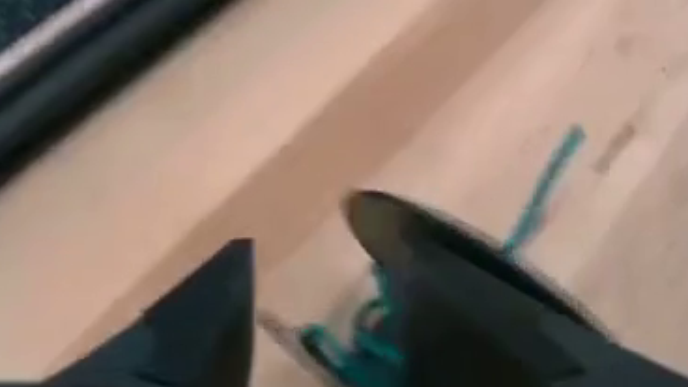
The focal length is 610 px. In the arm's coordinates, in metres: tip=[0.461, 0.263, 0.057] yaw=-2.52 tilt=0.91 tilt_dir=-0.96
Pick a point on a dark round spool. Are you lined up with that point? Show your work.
Dark round spool: at (386, 223)
Where the gripper would land if lowered straight down: (306, 350)
Error right in the picture ~ 0.011 m
Error up in the picture ~ 0.007 m
Picture right, in the arm's axes = (cos(yaw), sin(yaw)) = (cos(-2.52), sin(-2.52)) = (-0.813, -0.582)
Picture up, in the arm's axes = (-sin(yaw), cos(yaw)) = (0.582, -0.813)
Move = error right * picture right + error up * picture up = 0.011 * (-0.813, -0.582) + 0.007 * (0.582, -0.813) = (-0.005, -0.012) m
Goal = tip + move = (0.461, 0.263) + (-0.005, -0.012) = (0.456, 0.251) m
Length of the move = sqrt((-0.005)**2 + (-0.012)**2) = 0.013 m
Lined up (within 0.02 m)? 0.013 < 0.02, so yes
